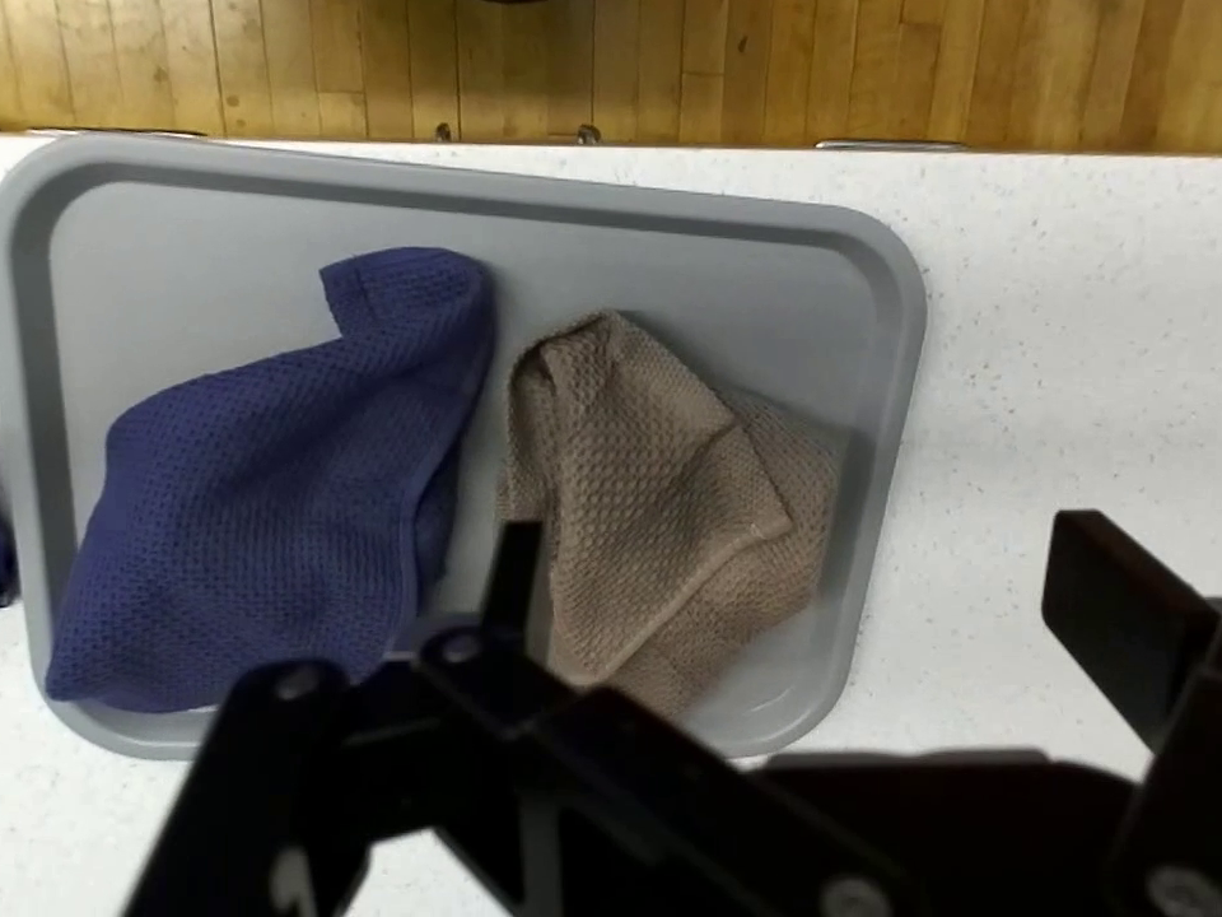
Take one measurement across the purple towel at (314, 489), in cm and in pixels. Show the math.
Physical size ~ 15.1 cm
Endpoints: (107, 440), (451, 522)
Apparent size = sqrt((451 - 107)**2 + (522 - 440)**2) = 354 px
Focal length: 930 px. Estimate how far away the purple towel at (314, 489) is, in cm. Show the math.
Depth = focal length * physical size / apparent size = 930 * 15.1 / 354 = 39.7 cm
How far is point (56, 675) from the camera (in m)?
0.403
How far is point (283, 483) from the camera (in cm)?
40.8
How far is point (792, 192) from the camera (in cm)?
43.6
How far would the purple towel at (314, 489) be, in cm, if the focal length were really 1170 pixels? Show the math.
Depth = focal length * physical size / apparent size = 1170 * 15.1 / 354 = 49.9 cm
